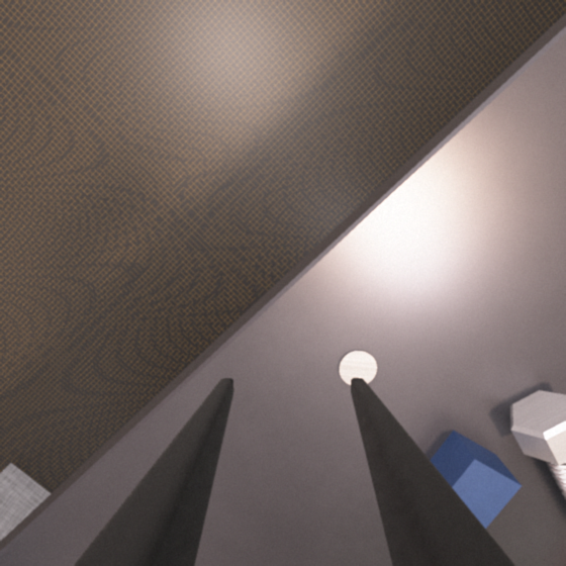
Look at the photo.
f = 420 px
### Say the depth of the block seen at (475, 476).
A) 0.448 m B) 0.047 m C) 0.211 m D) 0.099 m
C

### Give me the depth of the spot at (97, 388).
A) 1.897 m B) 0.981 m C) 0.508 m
B

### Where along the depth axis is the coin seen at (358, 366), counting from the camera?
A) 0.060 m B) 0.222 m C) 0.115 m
B

